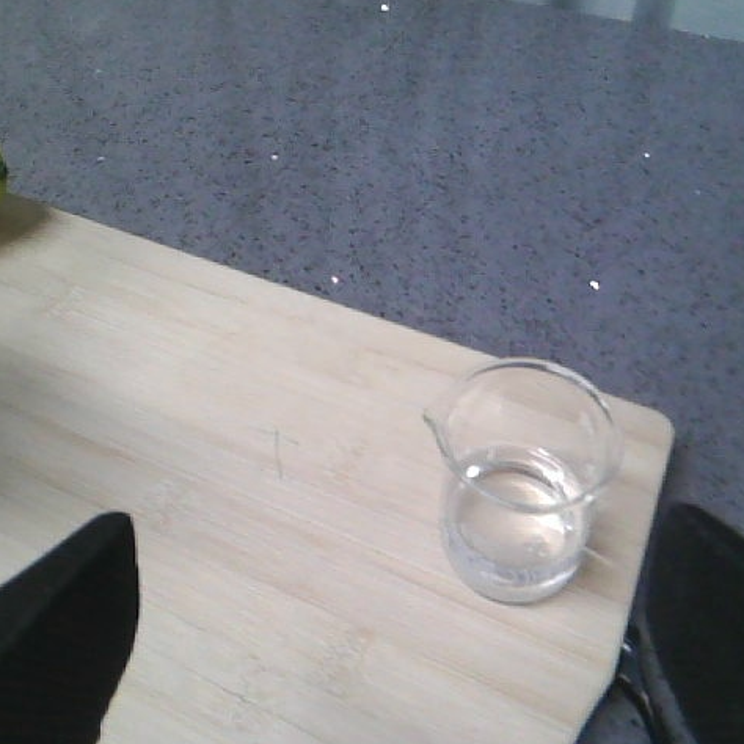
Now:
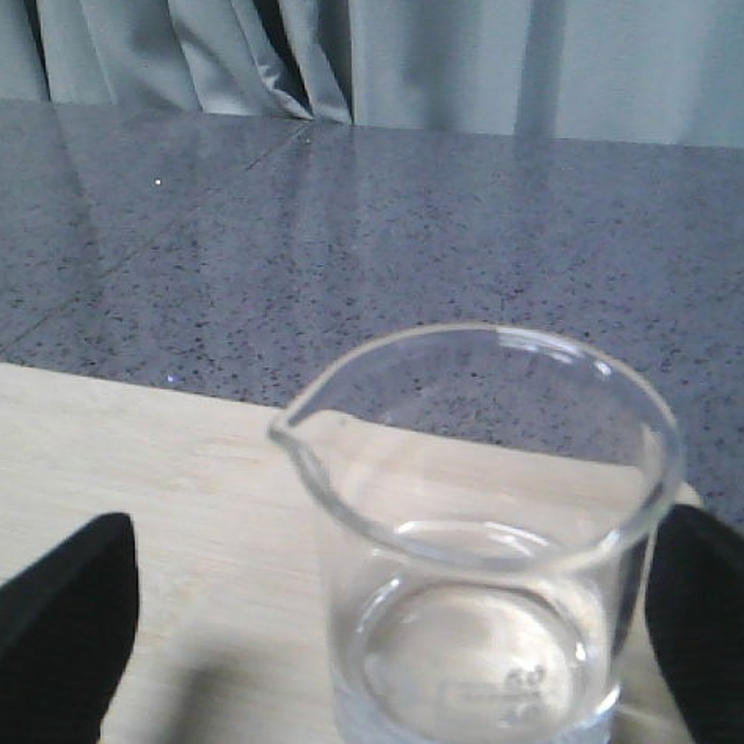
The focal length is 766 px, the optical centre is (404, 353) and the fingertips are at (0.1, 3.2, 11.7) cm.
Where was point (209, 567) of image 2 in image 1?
[372, 438]
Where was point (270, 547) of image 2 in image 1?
[406, 431]
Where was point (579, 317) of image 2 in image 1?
[640, 254]
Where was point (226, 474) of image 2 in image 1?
[379, 376]
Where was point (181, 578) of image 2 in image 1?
[356, 443]
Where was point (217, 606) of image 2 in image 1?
[377, 463]
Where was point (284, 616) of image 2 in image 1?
[414, 474]
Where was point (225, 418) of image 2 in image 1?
[377, 333]
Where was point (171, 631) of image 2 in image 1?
[353, 474]
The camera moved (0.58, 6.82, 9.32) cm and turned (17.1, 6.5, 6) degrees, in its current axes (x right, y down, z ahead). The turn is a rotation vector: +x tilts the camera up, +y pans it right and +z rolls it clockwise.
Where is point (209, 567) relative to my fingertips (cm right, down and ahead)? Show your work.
Same point in image 1: (372, 438)
Lens distortion: small
Without the rotation = (372, 438) rotated by (-17.1, -6.5, -6) degrees = (300, 695)
Disparity in y = 695 - 567 = 128 px
Pixels from centre = 695 - 353 = 342 px
Depth = (focal length * move down - pixels from centre * move ahead) / disparity = (766 * 6.82 - 342 * 9.32) / 128 = (5224.12 - 3187.44) / 128 = 2036.68 / 128 = 15.9 cm
Right of the camera = (x - centre x) * depth / focal length = (209 - 404) * 15.9 / 766 = -4.0 cm
Down from the camera = (y - centre y) * depth / focal length = (567 - 353) * 15.9 / 766 = 4.4 cm
From the fingertips = (right, down, depth) - fingertips = (-4.0, 4.4, 15.9) - (0.1, 3.2, 11.7) = (-4.1, 1.2, 4.2) cm
Between the fingers? no
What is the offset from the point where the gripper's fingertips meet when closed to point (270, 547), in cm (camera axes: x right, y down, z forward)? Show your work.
Same point in image 1: (406, 431)
Lens distortion: small
Without the rotation = (406, 431) rotated by (-17.1, -6.5, -6) degrees = (337, 682)
Disparity in y = 682 - 547 = 135 px
Pixels from centre = 682 - 353 = 329 px
Depth = (focal length * move down - pixels from centre * move ahead) / disparity = (766 * 6.82 - 329 * 9.32) / 135 = (5224.12 - 3066.28) / 135 = 2157.84 / 135 = 16.0 cm
Right of the camera = (x - centre x) * depth / focal length = (270 - 404) * 16.0 / 766 = -2.8 cm
Down from the camera = (y - centre y) * depth / focal length = (547 - 353) * 16.0 / 766 = 4.1 cm
From the fingertips = (right, down, depth) - fingertips = (-2.8, 4.1, 16.0) - (0.1, 3.2, 11.7) = (-2.9, 0.9, 4.3) cm
Between the fingers? no
